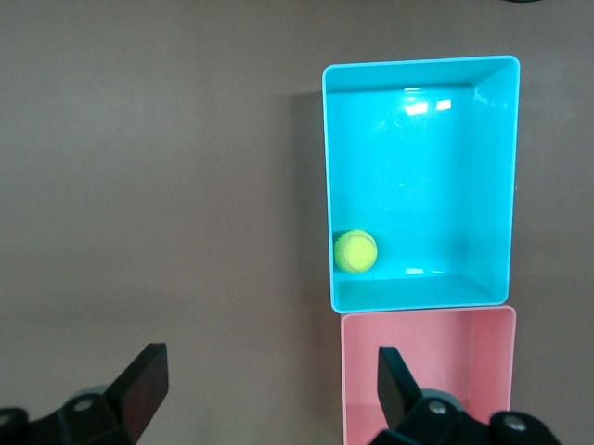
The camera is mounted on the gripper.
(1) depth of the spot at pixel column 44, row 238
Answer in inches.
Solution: Estimated at 22.7 in.
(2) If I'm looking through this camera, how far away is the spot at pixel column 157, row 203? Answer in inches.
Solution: Depth: 22.4 in.
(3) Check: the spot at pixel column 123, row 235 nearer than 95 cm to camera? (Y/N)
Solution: Y.
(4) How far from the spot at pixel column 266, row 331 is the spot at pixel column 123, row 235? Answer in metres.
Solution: 0.283 m or so.
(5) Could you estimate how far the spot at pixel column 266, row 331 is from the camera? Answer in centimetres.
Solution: Estimated at 60.6 cm.
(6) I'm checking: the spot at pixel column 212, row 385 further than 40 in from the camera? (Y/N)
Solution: N.
